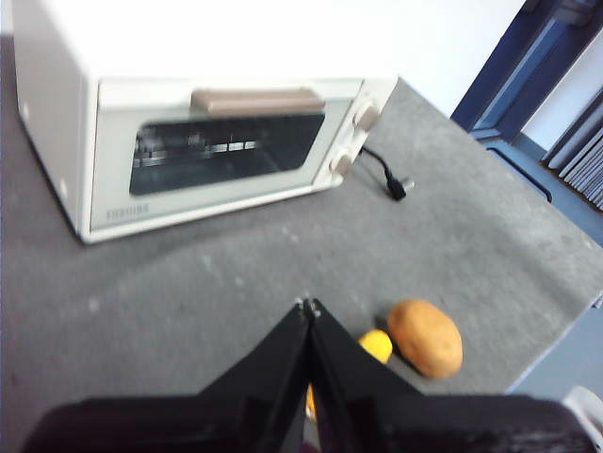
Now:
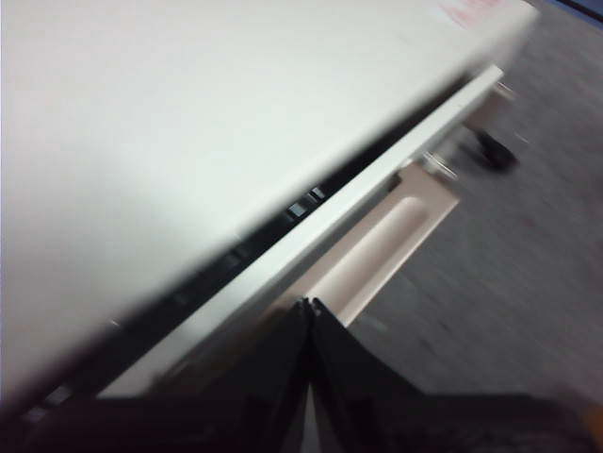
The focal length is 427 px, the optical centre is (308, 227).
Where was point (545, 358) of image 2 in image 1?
[387, 287]
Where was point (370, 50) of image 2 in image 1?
[316, 62]
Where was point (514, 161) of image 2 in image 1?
[406, 196]
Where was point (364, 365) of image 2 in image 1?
on the gripper
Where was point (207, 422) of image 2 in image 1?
on the gripper
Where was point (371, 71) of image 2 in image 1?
[314, 67]
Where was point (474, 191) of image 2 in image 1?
[376, 203]
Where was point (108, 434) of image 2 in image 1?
on the gripper
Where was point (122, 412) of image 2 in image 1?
on the gripper
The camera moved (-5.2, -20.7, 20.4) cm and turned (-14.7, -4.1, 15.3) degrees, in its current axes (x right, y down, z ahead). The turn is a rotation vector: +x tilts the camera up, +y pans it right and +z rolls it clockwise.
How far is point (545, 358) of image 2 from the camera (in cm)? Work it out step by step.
Same point in image 1: (387, 287)
Lens distortion: small
Without the rotation = (387, 287) rotated by (14.7, 4.1, -15.3) degrees = (418, 150)
Parallax in y = 150 - 358 = -208 px
Pixels from centre = 150 - 227 = -77 px
Depth = (focal length × move down - pixels from centre × move ahead) / parallax = (427 × (-20.7) - (-77) × 20.4) / (-208) = (-8838.9 - (-1570.8)) / (-208) = -7268.1 / (-208) = 34.9 cm
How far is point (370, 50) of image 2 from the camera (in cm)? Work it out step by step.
Same point in image 1: (316, 62)
Lens distortion: small
Without the rotation = (316, 62) rotated by (14.7, 4.1, -15.3) degrees = (283, -80)
Parallax in y = -80 - 50 = -130 px
Pixels from centre = -80 - 227 = -307 px
Depth = (focal length × move down - pixels from centre × move ahead) / parallax = (427 × (-20.7) - (-307) × 20.4) / (-130) = (-8838.9 - (-6262.8)) / (-130) = -2576.1 / (-130) = 19.8 cm
